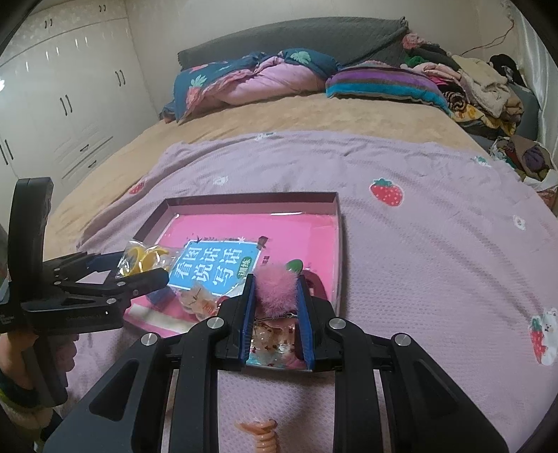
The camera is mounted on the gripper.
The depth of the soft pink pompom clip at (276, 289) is 0.124 meters.
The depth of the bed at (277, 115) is 0.758 meters.
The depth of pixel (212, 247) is 0.298 meters.
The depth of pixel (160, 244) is 0.326 meters.
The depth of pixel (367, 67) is 0.795 meters.
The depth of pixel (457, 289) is 0.178 meters.
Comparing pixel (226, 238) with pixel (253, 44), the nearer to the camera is pixel (226, 238).
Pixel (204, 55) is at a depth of 1.521 meters.
